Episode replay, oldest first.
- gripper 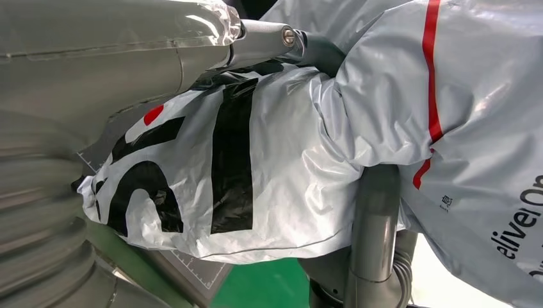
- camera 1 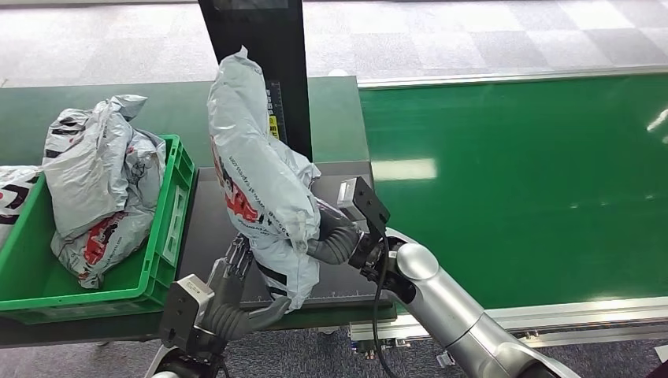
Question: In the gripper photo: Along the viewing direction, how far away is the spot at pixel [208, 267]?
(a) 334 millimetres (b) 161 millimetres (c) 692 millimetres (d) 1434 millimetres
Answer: a

